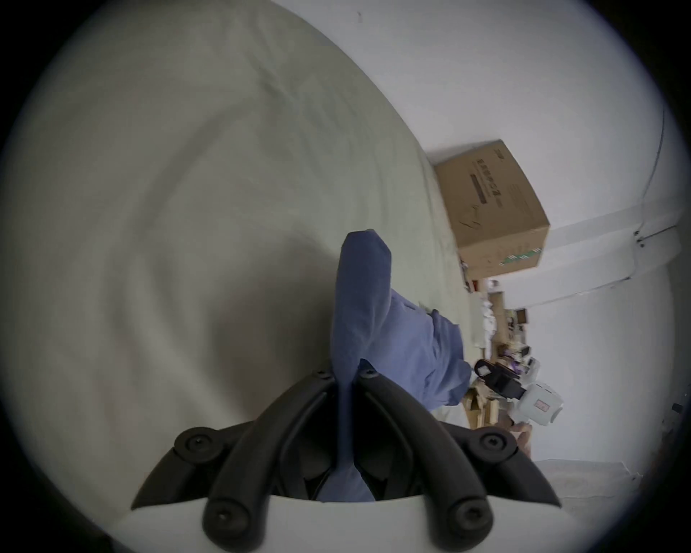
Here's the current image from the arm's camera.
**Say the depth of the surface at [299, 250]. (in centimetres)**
15.6 centimetres

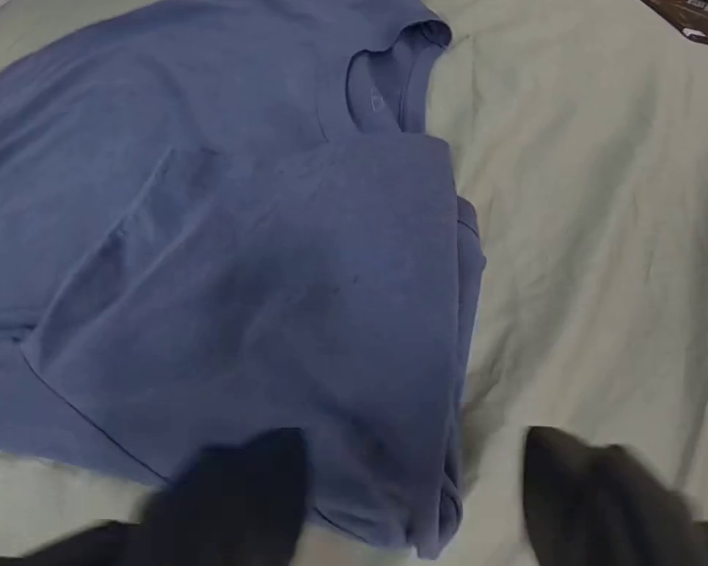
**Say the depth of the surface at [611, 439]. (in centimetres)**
14.4 centimetres

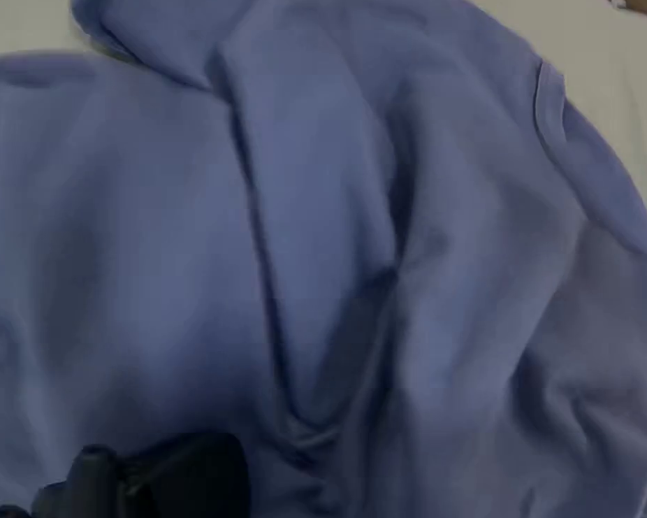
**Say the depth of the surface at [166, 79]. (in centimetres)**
16.4 centimetres

